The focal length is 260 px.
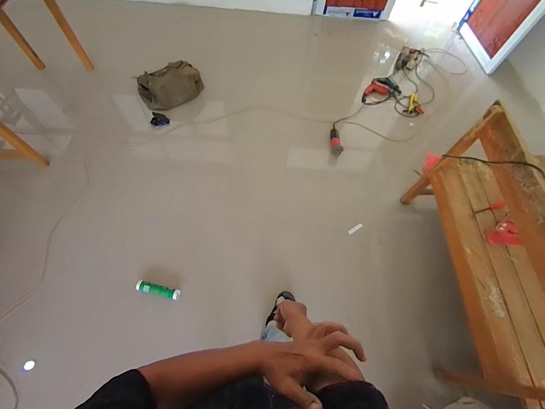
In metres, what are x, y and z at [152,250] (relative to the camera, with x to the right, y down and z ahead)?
(-0.672, 0.260, 1.446)

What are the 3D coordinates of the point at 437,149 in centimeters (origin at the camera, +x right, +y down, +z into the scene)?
(144.9, -47.9, 226.8)

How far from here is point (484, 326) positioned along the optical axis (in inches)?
41.93

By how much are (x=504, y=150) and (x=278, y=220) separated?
115.5 cm

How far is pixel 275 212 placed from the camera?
1720 mm

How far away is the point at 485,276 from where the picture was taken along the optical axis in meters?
1.13

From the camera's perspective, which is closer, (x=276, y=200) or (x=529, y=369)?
(x=529, y=369)

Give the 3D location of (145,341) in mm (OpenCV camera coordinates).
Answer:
(-637, 688, 1300)

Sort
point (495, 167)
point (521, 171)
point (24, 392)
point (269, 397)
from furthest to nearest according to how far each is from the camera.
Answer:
point (24, 392) → point (495, 167) → point (521, 171) → point (269, 397)

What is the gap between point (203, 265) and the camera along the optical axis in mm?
1495

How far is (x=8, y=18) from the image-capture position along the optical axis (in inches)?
71.11

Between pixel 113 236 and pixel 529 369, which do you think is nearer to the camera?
pixel 529 369

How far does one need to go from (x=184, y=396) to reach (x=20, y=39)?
276.1 cm

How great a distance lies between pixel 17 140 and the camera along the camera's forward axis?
1.56 meters

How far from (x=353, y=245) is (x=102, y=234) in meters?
1.50

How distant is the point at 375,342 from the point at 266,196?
4.065ft

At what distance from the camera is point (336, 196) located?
170.5 cm

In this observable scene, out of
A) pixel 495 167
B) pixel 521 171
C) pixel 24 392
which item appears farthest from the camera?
pixel 24 392

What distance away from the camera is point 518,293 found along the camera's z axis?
1.09 meters

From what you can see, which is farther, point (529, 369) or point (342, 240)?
point (342, 240)

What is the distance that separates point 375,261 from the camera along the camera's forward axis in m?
1.97

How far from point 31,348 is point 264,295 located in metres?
1.17

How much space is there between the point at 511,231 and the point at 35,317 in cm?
230.5
